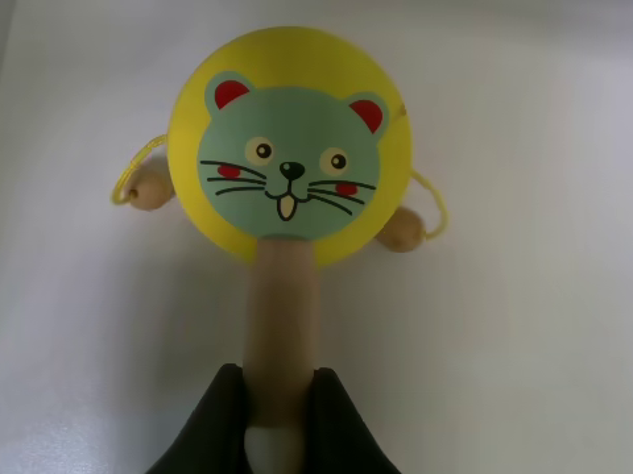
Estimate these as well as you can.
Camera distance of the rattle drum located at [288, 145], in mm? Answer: 84 mm.
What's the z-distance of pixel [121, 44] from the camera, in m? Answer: 0.112 m.
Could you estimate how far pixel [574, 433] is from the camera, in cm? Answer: 12.5 cm.
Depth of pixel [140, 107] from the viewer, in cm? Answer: 11.1 cm.
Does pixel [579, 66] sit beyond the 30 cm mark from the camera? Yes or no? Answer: No.
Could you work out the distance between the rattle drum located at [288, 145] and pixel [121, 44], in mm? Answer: 65 mm.
